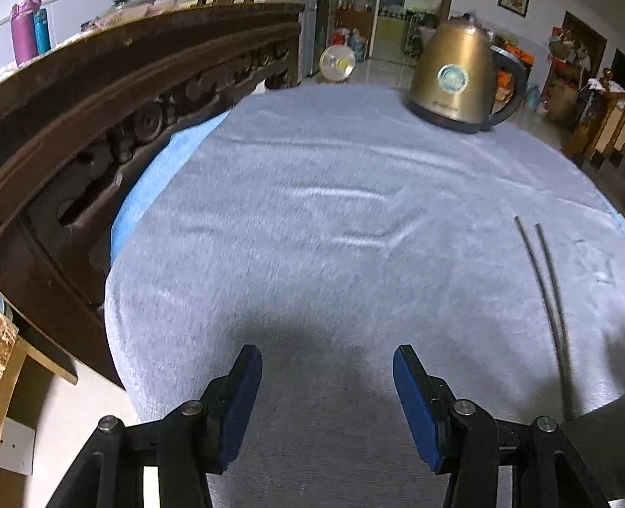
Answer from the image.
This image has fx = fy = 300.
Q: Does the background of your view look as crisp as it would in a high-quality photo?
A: No, the background looks soft and lacks fine detail.
Q: Of the spot at (x=212, y=449) and the grey-clothed round desk at (x=325, y=244), which lies nearer to the camera?
A: The spot at (x=212, y=449), by the look of it.
Q: In this picture, how far from the camera is the spot at (x=348, y=138), in centimeters?
A: 38.7 centimeters or so.
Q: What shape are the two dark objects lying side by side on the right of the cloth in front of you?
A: Long, thin and straight, like sticks
Q: What's the z-distance of the spot at (x=416, y=313) from the camera, in centimeters?
A: That's 21.1 centimeters.
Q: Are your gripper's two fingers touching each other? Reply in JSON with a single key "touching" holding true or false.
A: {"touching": false}
